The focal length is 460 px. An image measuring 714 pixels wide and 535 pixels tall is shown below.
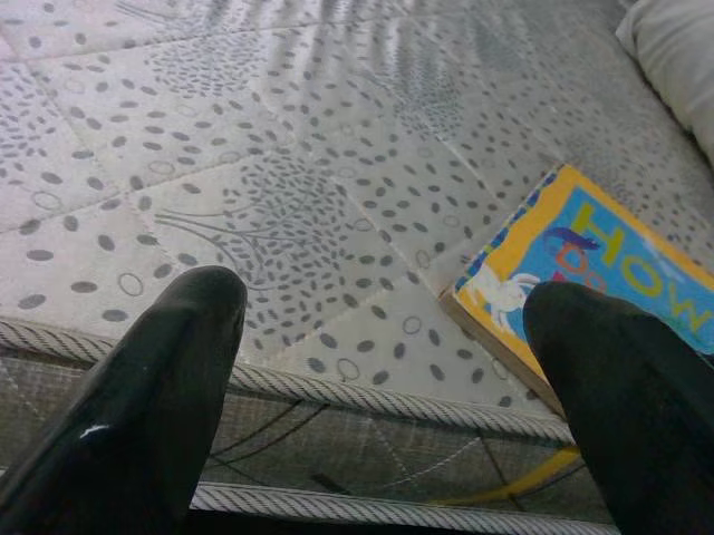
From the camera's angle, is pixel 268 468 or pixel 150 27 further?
pixel 150 27

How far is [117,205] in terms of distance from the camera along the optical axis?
21.0 centimetres

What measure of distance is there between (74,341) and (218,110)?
15.4cm

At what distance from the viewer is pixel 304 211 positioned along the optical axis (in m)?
0.246

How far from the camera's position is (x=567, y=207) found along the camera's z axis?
325mm

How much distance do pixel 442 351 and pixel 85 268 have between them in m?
0.168

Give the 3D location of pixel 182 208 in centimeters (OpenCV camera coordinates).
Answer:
(-8.7, -2.8, 22.1)

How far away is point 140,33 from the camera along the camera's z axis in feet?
0.919

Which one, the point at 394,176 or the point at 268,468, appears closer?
the point at 268,468

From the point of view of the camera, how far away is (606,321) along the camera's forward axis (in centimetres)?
7.8

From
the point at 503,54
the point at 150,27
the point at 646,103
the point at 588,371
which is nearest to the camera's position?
the point at 588,371

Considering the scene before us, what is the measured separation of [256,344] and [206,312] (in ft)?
0.398

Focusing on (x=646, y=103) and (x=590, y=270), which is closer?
(x=590, y=270)

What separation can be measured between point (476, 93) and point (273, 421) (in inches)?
12.54

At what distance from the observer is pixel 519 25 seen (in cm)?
50.6

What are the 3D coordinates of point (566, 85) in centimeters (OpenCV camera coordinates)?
(21.3, -18.6, 46.2)

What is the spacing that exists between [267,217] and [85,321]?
0.314ft

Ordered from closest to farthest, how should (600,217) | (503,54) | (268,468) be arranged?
(268,468) → (600,217) → (503,54)

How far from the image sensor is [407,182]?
0.288m

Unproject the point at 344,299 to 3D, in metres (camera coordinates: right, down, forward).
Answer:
(-0.008, 0.017, 0.225)

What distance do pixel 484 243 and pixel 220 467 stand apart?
0.195 metres

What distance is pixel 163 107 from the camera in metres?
0.253

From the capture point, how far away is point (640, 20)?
56.6cm
